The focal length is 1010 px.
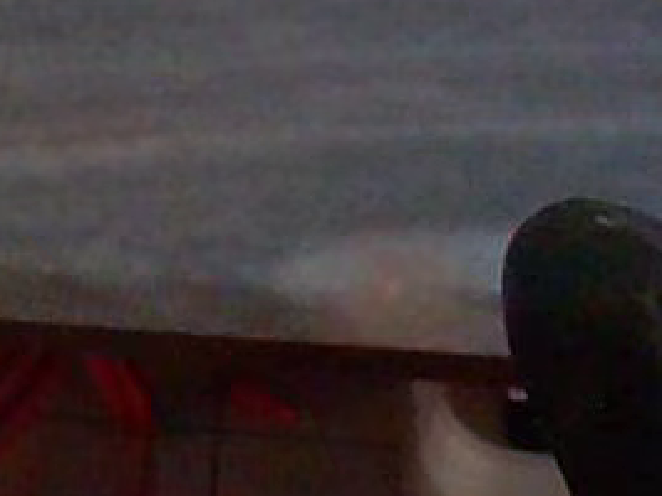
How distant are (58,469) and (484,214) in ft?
2.576

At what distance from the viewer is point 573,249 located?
0.097m

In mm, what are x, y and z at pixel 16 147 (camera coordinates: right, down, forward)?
(-49, -16, 152)

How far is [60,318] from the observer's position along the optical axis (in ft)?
0.477

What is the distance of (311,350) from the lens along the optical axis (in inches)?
5.79

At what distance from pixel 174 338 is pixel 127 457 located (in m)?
0.770

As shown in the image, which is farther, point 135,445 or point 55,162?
point 135,445

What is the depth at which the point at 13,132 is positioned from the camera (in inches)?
6.08

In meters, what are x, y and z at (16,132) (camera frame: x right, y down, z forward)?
(-0.050, -0.018, 0.155)

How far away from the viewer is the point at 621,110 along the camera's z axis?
16.8cm

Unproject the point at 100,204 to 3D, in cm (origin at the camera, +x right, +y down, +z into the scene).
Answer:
(-3.4, -0.6, 14.8)

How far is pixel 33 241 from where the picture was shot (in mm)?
143

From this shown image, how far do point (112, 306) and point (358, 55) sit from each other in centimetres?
6.0

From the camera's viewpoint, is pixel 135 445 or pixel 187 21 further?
pixel 135 445

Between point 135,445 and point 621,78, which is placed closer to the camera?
point 621,78

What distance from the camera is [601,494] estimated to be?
87 mm

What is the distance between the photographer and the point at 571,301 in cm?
9.4

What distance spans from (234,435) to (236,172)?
0.802 meters

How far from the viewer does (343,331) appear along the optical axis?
145 millimetres
